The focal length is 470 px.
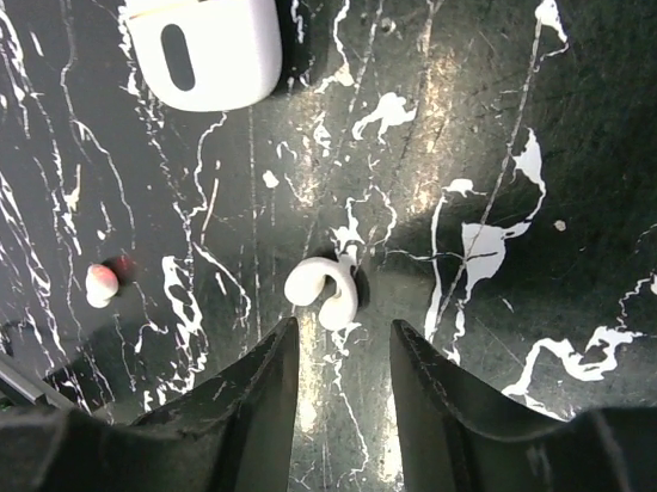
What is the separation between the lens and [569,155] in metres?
0.11

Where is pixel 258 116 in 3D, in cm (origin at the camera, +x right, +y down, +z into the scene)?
(-2.4, -4.5, 16.5)

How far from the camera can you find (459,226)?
0.14 metres

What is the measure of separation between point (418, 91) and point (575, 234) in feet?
0.19

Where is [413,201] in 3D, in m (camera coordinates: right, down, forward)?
(0.026, -0.014, 0.143)

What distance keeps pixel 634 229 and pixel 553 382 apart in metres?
0.05

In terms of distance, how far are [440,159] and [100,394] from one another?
0.34 metres

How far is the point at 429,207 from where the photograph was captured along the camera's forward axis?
0.14 metres

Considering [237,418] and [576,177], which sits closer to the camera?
[237,418]

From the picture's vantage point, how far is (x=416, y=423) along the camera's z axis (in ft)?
0.29

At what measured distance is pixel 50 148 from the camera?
25.5 centimetres

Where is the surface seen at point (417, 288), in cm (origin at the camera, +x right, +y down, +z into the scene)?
(3.0, 1.4, 15.4)

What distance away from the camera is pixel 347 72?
5.49 inches

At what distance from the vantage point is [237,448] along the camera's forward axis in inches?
2.73

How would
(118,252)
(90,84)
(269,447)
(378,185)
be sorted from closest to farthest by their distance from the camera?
(269,447) < (378,185) < (90,84) < (118,252)

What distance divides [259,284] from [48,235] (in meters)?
0.18

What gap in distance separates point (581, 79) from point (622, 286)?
53mm

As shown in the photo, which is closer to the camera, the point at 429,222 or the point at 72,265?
the point at 429,222

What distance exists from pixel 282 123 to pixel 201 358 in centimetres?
14.7

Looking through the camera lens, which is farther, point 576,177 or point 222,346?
point 222,346

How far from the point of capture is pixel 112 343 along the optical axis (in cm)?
30.8

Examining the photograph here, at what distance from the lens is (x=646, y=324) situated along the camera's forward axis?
117 millimetres

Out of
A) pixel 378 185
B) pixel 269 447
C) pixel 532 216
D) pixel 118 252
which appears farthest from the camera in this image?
pixel 118 252
